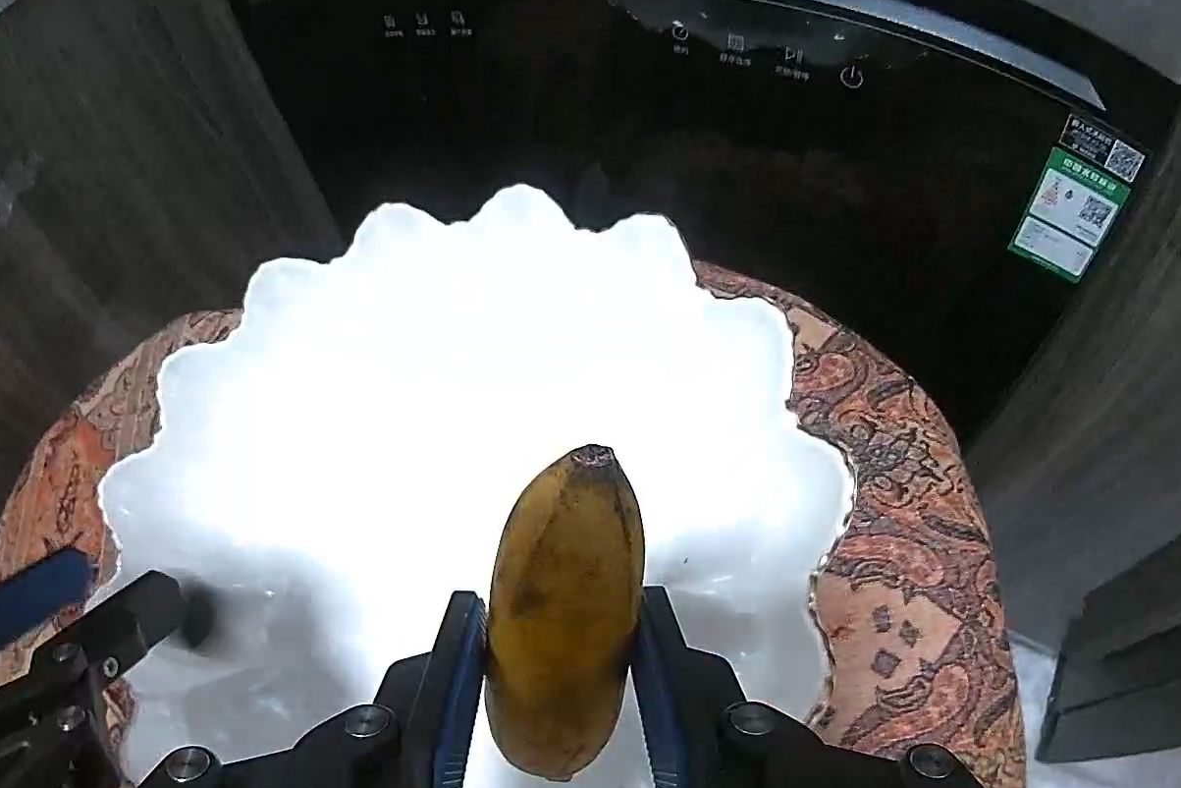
(1) A puck slides from the patterned cloth near (903,592) horizontally toward the right border of the image. Will it go over the image's central vertical line? Answer in JSON.
Solution: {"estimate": "no"}
(2) Suppose two grippers wait at opposite side edges of the image. Which one, right or left, has the longer reach to the patterned cloth near (903,592)? Answer in JSON.
Solution: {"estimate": "left"}
